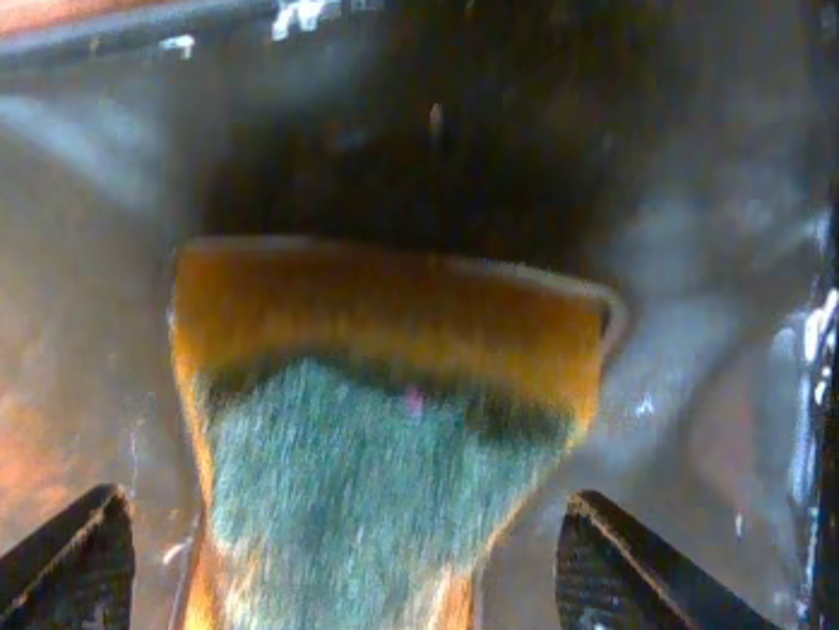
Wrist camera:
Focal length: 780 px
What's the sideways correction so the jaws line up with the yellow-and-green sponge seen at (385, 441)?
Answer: 0.2 in right
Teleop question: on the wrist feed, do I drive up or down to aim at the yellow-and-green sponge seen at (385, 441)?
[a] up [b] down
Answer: [a]
